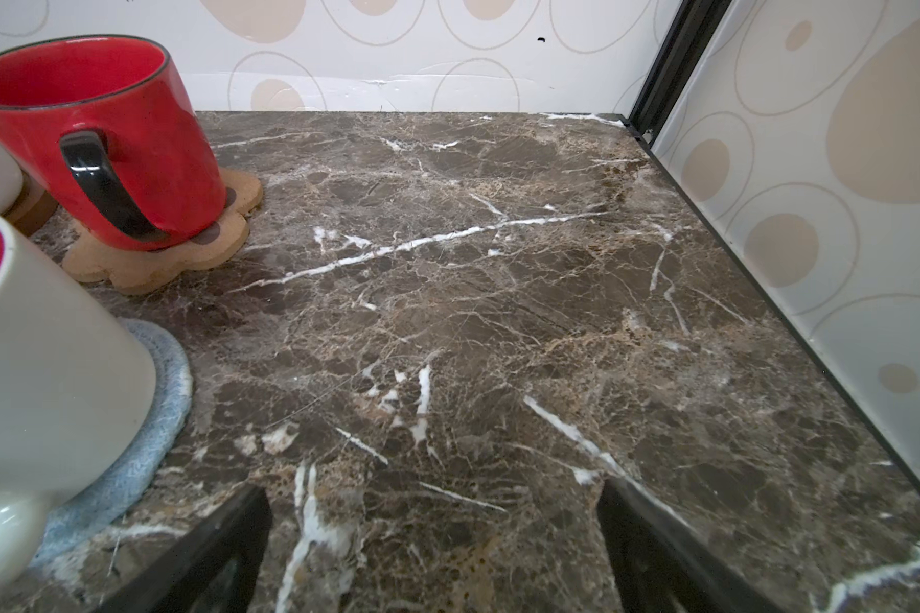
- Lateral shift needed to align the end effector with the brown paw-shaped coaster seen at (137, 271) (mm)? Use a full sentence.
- The side-to-side move that centers the gripper on the brown paw-shaped coaster seen at (137, 271) is 181 millimetres to the left.
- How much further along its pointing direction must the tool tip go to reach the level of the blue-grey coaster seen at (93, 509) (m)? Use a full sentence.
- To be level with the blue-grey coaster seen at (93, 509), the gripper must still advance 0.030 metres.
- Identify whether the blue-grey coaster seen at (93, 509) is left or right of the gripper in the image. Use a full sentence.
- The side of the gripper that the blue-grey coaster seen at (93, 509) is on is the left.
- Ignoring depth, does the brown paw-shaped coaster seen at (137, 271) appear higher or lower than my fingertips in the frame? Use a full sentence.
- In the frame, the brown paw-shaped coaster seen at (137, 271) appears higher than the fingertips.
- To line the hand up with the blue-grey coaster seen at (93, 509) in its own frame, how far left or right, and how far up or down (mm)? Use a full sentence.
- To center the blue-grey coaster seen at (93, 509) on the tool axis, the gripper moves 138 millimetres to the left and 45 millimetres down.
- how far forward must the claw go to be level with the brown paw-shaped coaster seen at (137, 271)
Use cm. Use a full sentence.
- The brown paw-shaped coaster seen at (137, 271) lies ahead of the gripper tips, along the gripper axis, by 13.8 centimetres.
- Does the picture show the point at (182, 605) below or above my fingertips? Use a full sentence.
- The point at (182, 605) appears below the fingertips in the picture.
